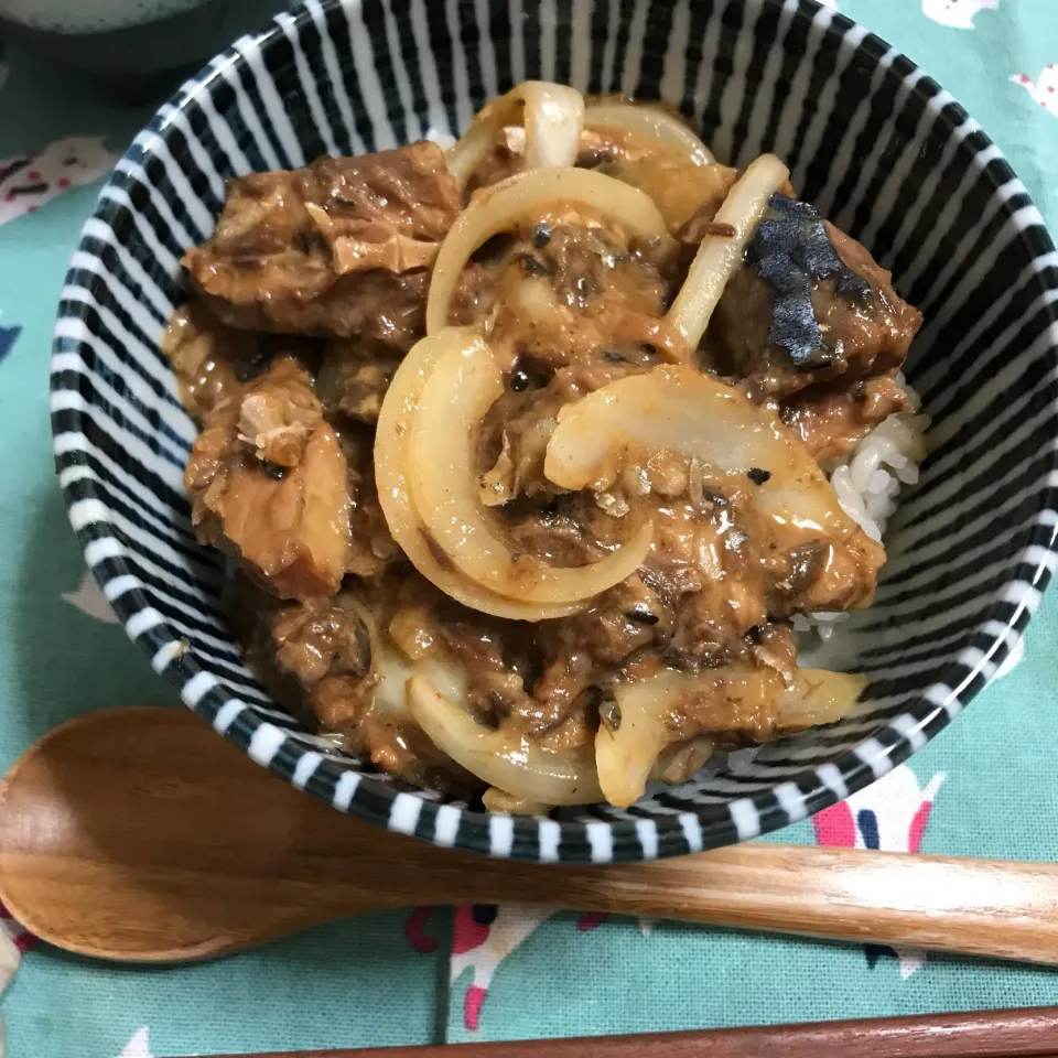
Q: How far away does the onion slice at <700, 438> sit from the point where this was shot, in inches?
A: 8.6 in.
